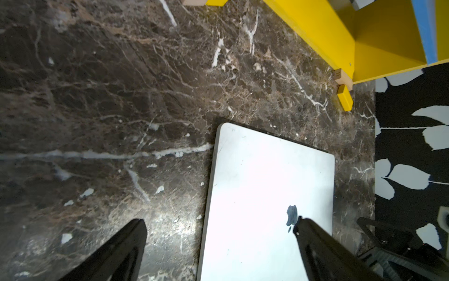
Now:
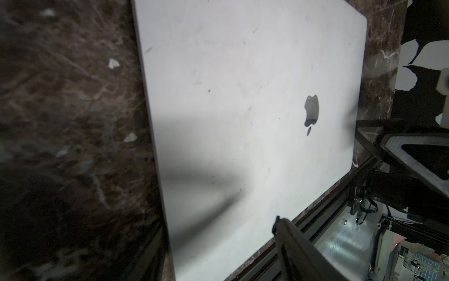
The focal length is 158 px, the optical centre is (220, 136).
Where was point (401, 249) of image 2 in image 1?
out of view
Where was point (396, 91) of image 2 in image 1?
[378, 197]
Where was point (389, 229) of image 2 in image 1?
out of view
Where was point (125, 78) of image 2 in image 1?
[204, 191]
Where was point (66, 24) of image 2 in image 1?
[192, 171]
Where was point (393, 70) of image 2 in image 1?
[370, 181]
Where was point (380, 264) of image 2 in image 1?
out of view
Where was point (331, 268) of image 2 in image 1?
on the gripper
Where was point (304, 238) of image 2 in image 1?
on the gripper
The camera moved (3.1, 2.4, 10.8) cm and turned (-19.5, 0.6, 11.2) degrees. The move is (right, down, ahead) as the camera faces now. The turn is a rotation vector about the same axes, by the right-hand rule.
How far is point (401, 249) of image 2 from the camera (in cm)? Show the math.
Same point in image 1: out of view, so can't triangulate
Depth ≈ 75.2 cm
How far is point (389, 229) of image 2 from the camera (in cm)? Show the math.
Same point in image 1: out of view, so can't triangulate
Depth ≈ 52.6 cm
